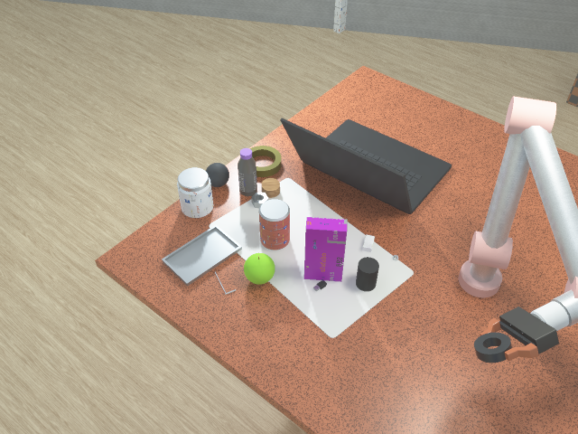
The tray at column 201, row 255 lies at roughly 146 centimetres from the camera.
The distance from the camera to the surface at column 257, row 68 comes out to 348 centimetres.
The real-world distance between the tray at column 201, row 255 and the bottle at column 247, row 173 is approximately 25 centimetres.
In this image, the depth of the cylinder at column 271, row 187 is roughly 160 centimetres.
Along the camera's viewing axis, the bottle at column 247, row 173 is 155 centimetres out.
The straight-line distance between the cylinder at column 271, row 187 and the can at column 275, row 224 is 21 centimetres.
